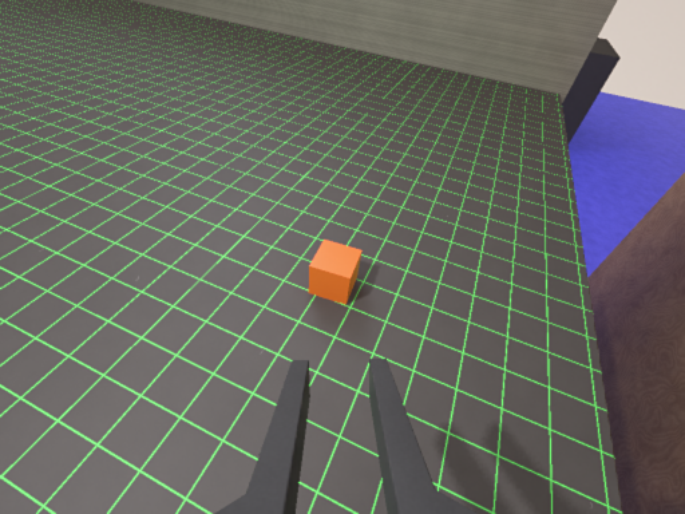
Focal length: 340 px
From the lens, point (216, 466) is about 18 cm away.
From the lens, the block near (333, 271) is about 25 cm away.
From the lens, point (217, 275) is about 28 cm away.
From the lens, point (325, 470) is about 19 cm away.
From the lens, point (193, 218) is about 32 cm away.
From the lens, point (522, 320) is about 27 cm away.
